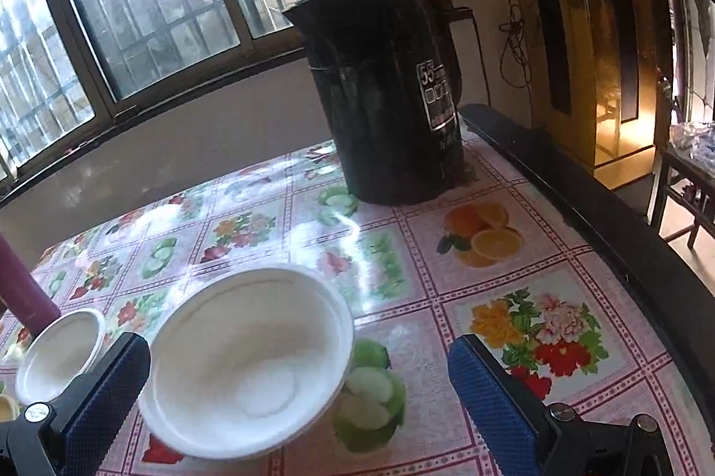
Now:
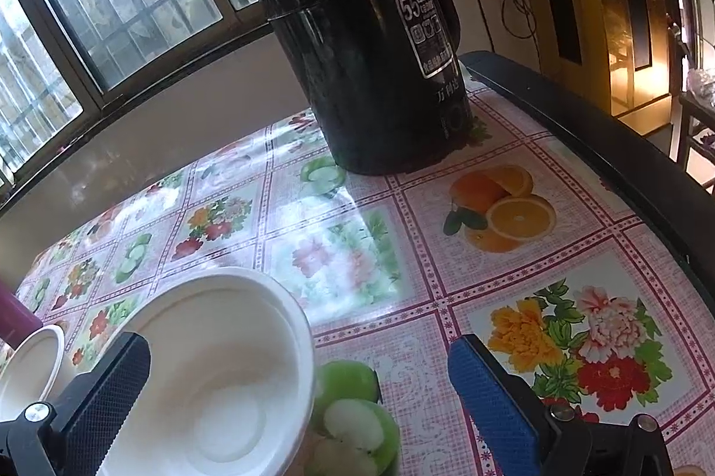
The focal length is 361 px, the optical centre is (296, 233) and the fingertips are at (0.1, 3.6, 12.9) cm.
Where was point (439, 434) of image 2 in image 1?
[434, 390]
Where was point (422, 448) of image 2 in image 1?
[422, 399]
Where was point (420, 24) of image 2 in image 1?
[432, 87]
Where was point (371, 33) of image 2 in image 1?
[393, 92]
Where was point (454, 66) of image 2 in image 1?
[455, 119]
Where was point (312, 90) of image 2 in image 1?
[338, 132]
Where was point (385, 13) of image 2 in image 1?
[406, 76]
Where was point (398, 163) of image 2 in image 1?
[402, 197]
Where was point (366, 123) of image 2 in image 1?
[380, 162]
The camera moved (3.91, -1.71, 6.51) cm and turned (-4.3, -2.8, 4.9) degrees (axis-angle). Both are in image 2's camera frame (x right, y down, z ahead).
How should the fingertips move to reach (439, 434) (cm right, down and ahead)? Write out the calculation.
Same point in image 1: (434, 390)
Lens distortion: too large to triangulate
Estimated depth ≈ 13.7 cm
Right of the camera ≈ 6.6 cm
Down from the camera ≈ 9.3 cm
Offset = (right, down, depth) - fingertips = (6.6, 9.3, 13.7) - (0.1, 3.6, 12.9) = (6.5, 5.7, 0.8) cm
Between the fingers? no
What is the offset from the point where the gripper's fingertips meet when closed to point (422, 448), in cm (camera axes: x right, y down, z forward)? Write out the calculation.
Same point in image 1: (422, 399)
Lens distortion: too large to triangulate
Estimated depth ≈ 13.6 cm
Right of the camera ≈ 5.8 cm
Down from the camera ≈ 9.9 cm
Offset = (right, down, depth) - fingertips = (5.8, 9.9, 13.6) - (0.1, 3.6, 12.9) = (5.7, 6.3, 0.7) cm
Between the fingers? no
